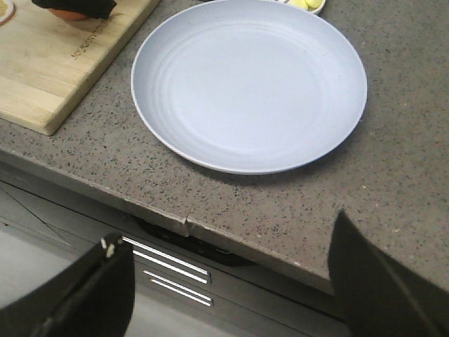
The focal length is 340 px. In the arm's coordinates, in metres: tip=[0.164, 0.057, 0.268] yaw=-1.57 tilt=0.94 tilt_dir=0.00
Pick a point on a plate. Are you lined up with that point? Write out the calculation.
Plate: pixel (250, 87)
Spot straight below the gripper: (230, 328)
Error right in the picture ≈ 0.025 m
Error up in the picture ≈ 0.226 m
Picture right, in the arm's axes = (cos(yaw), sin(yaw)) = (cos(-1.57), sin(-1.57)) = (0.001, -1.000)
Picture up, in the arm's axes = (-sin(yaw), cos(yaw)) = (1.000, 0.001)
Move = error right × picture right + error up × picture up = 0.025 × (0.001, -1.000) + 0.226 × (1.000, 0.001) = (0.226, -0.025) m
Goal = tip + move = (0.164, 0.057) + (0.226, -0.025) = (0.390, 0.032) m
Length of the move = √(0.226² + (-0.025)²) = 0.227 m
Lined up (within 0.02 m)? 0.227 ≥ 0.02, so no
